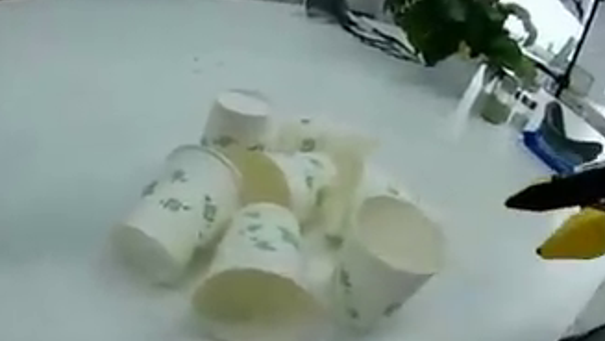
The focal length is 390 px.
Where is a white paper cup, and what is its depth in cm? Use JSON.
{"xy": [395, 247], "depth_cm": 27.2}
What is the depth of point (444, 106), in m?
0.747
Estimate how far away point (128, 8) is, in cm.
79.4
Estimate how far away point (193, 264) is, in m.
0.281
